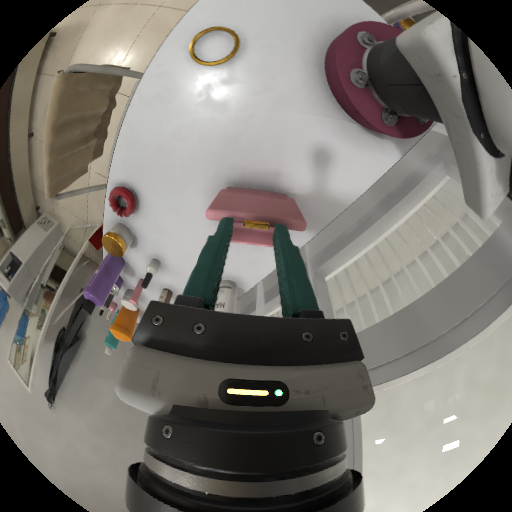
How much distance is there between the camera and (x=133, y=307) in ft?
1.556

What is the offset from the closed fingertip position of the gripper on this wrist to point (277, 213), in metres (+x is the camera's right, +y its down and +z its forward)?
(0.023, -0.017, 0.011)

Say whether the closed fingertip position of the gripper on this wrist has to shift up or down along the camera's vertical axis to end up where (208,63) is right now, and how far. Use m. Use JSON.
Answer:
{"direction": "up", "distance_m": 0.216}

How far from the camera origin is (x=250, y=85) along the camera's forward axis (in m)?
0.163

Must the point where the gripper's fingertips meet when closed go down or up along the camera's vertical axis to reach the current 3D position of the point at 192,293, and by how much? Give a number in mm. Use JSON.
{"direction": "down", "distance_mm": 42}

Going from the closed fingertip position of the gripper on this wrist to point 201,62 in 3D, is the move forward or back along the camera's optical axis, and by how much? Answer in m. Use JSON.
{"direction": "back", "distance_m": 0.035}

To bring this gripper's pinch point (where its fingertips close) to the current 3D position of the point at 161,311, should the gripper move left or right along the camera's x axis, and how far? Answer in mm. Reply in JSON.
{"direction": "left", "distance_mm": 31}

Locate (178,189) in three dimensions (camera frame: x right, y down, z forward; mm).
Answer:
(-127, -109, 271)

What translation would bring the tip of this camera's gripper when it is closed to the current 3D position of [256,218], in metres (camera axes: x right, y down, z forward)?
(0.003, -0.010, 0.002)

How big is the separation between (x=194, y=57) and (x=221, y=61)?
3.7 centimetres

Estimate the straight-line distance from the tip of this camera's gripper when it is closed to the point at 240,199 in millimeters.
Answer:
51

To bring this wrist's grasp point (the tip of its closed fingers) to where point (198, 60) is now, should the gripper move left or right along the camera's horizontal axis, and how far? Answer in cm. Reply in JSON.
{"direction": "left", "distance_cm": 7.0}

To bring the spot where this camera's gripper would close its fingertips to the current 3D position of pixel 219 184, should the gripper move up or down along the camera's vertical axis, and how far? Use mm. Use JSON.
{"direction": "up", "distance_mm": 86}

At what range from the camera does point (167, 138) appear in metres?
0.211

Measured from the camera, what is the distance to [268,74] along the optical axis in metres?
0.151

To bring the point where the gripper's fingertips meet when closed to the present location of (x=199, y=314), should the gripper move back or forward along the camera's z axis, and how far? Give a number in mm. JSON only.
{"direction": "back", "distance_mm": 106}

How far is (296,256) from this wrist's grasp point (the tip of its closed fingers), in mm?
60

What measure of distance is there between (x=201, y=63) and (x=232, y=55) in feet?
0.132

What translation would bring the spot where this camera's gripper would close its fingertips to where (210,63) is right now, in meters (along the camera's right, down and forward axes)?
(-0.055, -0.216, -0.033)
